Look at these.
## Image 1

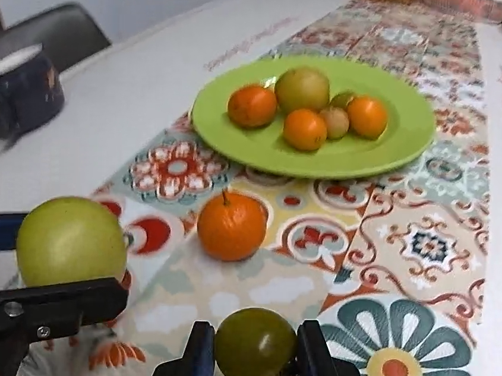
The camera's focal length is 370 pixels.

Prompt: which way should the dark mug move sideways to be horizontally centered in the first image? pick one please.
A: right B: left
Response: A

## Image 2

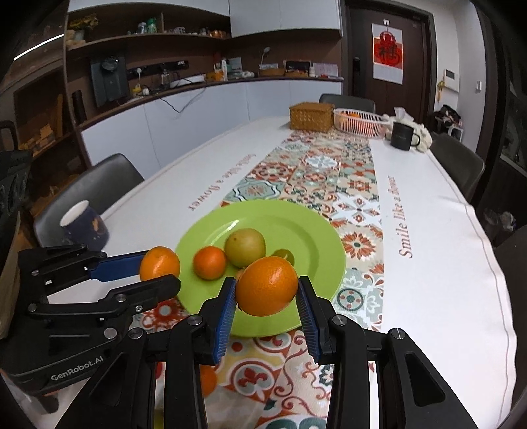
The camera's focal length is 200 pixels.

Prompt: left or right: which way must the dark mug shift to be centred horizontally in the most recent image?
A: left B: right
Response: A

